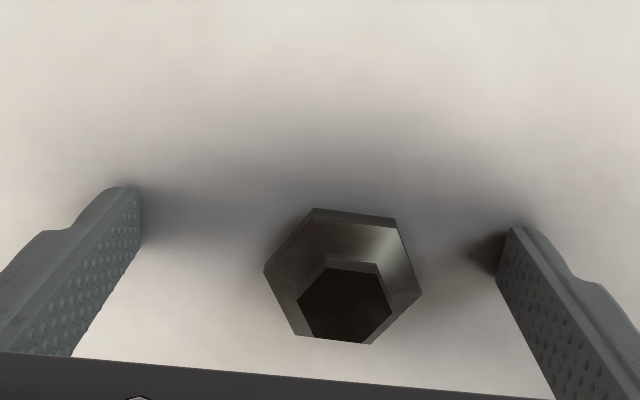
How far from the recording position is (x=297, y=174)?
15.7 centimetres

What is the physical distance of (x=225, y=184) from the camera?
0.520ft

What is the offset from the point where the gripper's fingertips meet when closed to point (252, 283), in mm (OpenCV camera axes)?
(-23, 16, 9)

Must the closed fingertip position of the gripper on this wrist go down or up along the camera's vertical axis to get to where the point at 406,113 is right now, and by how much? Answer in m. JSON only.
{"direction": "up", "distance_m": 0.035}

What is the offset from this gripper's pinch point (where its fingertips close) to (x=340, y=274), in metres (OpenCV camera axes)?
(0.005, 0.010, -0.014)

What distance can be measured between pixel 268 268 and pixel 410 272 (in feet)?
0.14

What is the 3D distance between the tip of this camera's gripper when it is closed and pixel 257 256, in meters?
0.02

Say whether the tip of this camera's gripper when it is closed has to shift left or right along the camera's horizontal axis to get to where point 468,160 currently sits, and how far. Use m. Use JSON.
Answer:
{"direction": "right", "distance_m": 0.042}

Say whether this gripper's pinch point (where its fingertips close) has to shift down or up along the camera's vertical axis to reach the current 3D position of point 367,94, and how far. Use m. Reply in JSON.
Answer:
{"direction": "up", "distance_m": 0.040}

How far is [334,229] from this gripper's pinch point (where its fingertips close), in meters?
0.009

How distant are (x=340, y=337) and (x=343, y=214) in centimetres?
3.6

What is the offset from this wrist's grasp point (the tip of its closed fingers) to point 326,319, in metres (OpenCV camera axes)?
(0.001, 0.024, -0.008)

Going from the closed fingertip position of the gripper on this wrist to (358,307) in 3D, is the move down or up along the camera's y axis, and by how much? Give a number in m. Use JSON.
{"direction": "down", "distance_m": 0.020}

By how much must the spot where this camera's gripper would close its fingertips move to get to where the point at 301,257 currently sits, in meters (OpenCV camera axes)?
(-0.006, 0.006, -0.006)

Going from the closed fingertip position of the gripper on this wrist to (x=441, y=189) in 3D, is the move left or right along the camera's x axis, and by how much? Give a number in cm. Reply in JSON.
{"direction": "right", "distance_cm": 3.5}

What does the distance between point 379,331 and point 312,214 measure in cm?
4.5

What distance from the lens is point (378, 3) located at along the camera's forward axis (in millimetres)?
138

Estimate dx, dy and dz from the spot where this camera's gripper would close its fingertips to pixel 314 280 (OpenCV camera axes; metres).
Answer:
(-0.002, 0.012, -0.013)

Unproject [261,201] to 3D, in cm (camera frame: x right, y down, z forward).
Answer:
(-1.8, 0.0, 16.1)

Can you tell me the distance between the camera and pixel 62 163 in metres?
0.16
